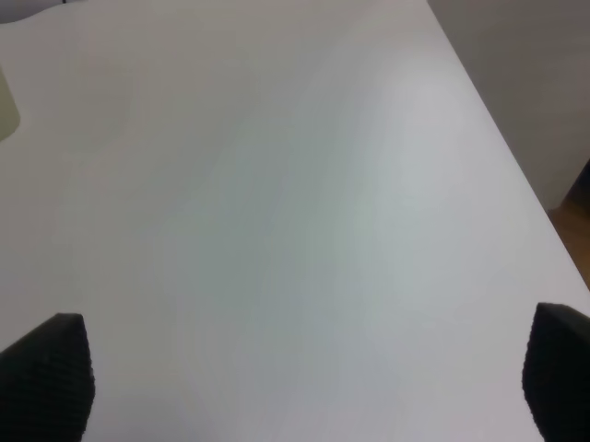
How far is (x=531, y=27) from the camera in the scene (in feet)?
2.563

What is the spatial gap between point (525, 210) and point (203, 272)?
243 mm

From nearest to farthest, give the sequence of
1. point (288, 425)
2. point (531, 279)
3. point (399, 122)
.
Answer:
point (288, 425) < point (531, 279) < point (399, 122)

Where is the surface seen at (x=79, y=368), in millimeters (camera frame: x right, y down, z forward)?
(-43, 29, 113)

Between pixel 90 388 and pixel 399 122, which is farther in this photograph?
pixel 399 122

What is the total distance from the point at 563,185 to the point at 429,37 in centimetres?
77.6

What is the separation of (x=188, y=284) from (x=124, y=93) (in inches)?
8.80

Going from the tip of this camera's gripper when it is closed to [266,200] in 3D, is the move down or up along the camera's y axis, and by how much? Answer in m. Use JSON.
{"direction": "up", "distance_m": 0.049}

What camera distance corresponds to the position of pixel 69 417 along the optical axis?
0.108 meters

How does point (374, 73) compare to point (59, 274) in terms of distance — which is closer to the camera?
point (59, 274)

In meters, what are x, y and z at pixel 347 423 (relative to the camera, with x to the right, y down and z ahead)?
(0.031, 0.113, 0.319)

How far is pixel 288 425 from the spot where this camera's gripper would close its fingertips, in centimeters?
21.6

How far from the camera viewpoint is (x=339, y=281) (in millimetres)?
380

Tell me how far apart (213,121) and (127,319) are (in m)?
0.199

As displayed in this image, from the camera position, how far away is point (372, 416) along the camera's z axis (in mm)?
321

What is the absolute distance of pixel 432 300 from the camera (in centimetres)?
37.0

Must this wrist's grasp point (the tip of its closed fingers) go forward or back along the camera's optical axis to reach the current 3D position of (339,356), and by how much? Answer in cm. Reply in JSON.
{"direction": "forward", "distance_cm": 22.5}

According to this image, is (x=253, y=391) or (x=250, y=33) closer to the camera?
(x=253, y=391)

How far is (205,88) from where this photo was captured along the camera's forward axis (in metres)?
0.515

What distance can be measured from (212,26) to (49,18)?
17.3cm

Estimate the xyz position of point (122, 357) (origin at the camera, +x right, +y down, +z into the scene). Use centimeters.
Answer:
(-10.6, 8.2, 34.6)

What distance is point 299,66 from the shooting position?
1.755 ft

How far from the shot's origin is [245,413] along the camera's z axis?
323 mm

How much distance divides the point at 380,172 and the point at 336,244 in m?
0.082

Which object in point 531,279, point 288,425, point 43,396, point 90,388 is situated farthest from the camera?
point 531,279

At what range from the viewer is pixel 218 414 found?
323mm

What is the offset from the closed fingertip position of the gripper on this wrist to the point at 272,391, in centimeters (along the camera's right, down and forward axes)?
(-1.7, 6.9, 21.1)
